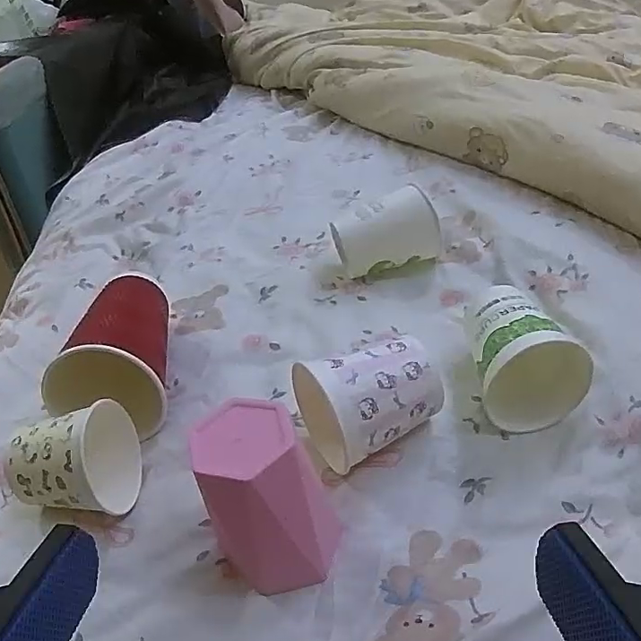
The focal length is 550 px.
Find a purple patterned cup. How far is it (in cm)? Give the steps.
Position in the image: (370, 402)
Edges: (350, 352), (392, 443)
Apparent span = sqrt((392 - 350)^2 + (443 - 352)^2) = 100 px
Physical span ≈ 5.6 cm
Depth = focal length * physical span / apparent span = 550 * 5.6 / 100 = 30.8 cm
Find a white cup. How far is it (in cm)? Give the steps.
Position in the image: (388, 231)
Edges: (338, 255), (437, 215)
Apparent span = sqrt((437 - 338)^2 + (255 - 215)^2) = 107 px
Physical span ≈ 8.8 cm
Depth = focal length * physical span / apparent span = 550 * 8.8 / 107 = 45.2 cm
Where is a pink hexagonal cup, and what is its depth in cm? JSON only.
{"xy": [263, 496], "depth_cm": 23.3}
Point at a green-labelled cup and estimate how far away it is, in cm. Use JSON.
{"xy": [527, 357], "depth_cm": 29.8}
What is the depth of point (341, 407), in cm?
28.7
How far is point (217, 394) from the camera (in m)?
0.390
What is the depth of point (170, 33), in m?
1.031
